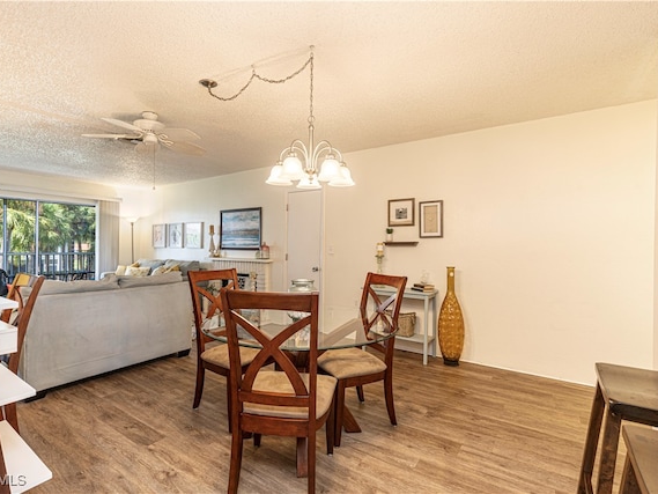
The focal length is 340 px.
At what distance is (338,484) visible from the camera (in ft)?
5.66

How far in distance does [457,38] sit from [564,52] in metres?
0.75

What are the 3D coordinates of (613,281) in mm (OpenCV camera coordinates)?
(2434, 297, 3010)

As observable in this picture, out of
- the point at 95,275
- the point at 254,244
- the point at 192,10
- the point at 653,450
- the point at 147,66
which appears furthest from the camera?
the point at 95,275

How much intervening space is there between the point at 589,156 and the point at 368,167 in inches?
86.1

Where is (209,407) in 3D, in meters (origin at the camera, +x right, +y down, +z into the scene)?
(-0.89, 1.20, 2.49)

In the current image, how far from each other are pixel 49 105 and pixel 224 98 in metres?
1.63

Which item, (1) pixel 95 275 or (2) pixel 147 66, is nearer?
(2) pixel 147 66

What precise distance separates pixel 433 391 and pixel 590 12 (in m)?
2.69

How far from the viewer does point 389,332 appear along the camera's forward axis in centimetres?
212

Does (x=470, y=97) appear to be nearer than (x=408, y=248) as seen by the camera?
Yes

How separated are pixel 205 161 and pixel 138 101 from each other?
2101mm

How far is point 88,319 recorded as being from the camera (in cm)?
281

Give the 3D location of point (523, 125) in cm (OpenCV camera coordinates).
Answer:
(187, -118, 336)

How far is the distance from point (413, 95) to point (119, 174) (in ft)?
17.3

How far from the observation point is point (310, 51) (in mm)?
2106

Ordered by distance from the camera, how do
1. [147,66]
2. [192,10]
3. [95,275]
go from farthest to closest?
1. [95,275]
2. [147,66]
3. [192,10]

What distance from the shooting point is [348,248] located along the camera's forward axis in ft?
14.5

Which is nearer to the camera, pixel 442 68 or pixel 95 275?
pixel 442 68

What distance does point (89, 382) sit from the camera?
2865 millimetres

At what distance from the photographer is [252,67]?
90.5 inches

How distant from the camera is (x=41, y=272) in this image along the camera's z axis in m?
6.25

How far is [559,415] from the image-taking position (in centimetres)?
250
